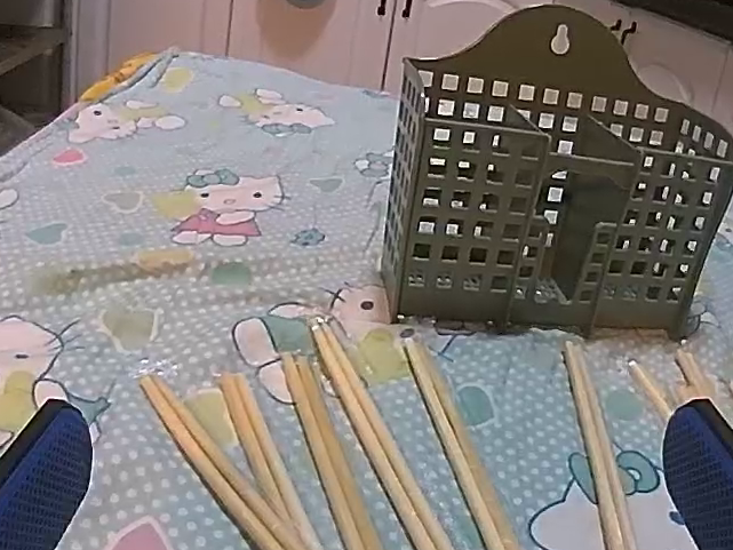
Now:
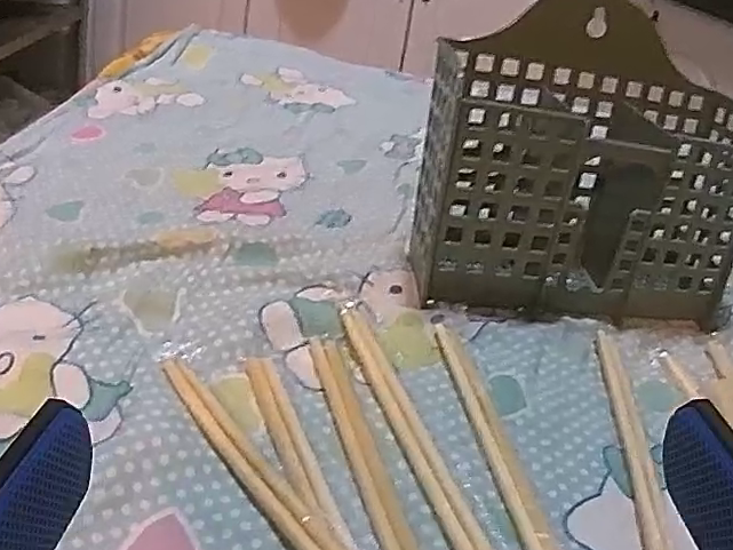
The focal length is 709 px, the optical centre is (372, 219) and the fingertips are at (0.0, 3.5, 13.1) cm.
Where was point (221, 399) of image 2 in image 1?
[196, 413]
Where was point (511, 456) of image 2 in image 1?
[477, 465]
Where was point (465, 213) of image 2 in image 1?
[434, 229]
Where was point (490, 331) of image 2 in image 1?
[458, 343]
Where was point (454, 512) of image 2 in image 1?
[420, 520]
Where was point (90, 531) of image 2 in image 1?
[71, 539]
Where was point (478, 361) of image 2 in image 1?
[447, 374]
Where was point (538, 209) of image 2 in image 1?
[503, 225]
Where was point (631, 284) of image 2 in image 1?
[599, 295]
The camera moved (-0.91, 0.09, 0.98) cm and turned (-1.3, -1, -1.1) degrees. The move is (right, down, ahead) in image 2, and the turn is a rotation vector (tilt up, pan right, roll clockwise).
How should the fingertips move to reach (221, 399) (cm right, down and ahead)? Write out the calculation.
In image 1: (196, 413)
Lens distortion: too large to triangulate
Depth ≈ 25.9 cm
Right of the camera ≈ -5.7 cm
Down from the camera ≈ 6.8 cm
Offset = (right, down, depth) - fingertips = (-5.7, 6.8, 25.9) - (0.0, 3.5, 13.1) = (-5.7, 3.3, 12.8) cm
Would the fingertips close on that exact spot? no
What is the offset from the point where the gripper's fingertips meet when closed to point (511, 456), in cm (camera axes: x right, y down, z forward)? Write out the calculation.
In image 1: (477, 465)
Lens distortion: too large to triangulate
Depth ≈ 25.1 cm
Right of the camera ≈ 5.2 cm
Down from the camera ≈ 8.9 cm
Offset = (right, down, depth) - fingertips = (5.2, 8.9, 25.1) - (0.0, 3.5, 13.1) = (5.2, 5.4, 12.0) cm
Would the fingertips close on that exact spot? no
